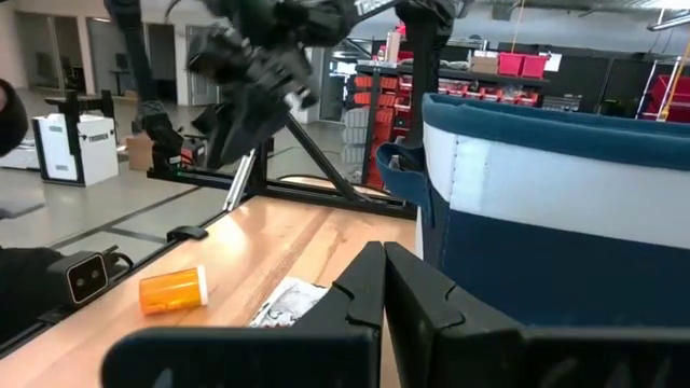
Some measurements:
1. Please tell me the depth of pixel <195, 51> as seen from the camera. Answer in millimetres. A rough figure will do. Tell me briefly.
It's roughly 347 millimetres from the lens.
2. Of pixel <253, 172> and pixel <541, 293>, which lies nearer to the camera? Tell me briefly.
That would be pixel <541, 293>.
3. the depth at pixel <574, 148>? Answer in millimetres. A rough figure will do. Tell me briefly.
It's about 114 millimetres away.
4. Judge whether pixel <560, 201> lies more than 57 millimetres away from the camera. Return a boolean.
True
